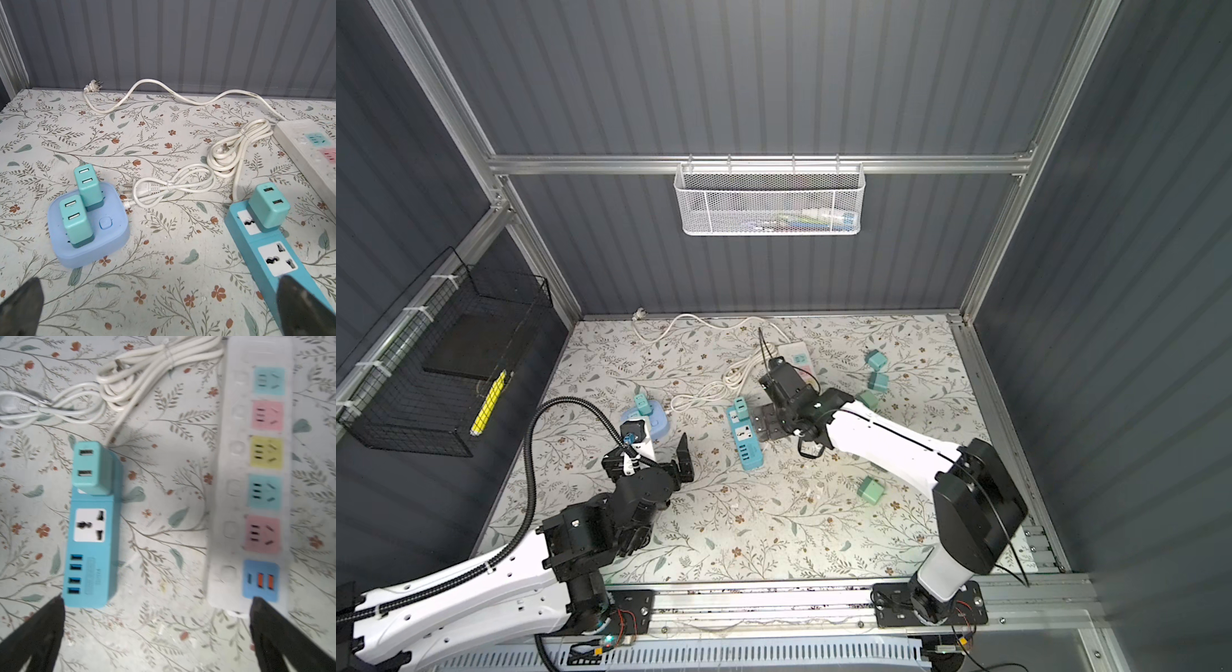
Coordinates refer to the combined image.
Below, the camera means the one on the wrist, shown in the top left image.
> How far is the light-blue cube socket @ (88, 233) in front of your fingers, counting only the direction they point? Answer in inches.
5.8 inches
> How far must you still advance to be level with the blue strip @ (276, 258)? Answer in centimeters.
13.6 centimeters
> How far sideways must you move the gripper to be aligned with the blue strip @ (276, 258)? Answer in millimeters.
143 millimeters right
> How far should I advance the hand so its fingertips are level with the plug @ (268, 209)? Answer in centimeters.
15.9 centimeters
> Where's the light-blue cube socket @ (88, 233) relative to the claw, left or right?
Left
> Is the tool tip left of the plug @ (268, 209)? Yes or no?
Yes
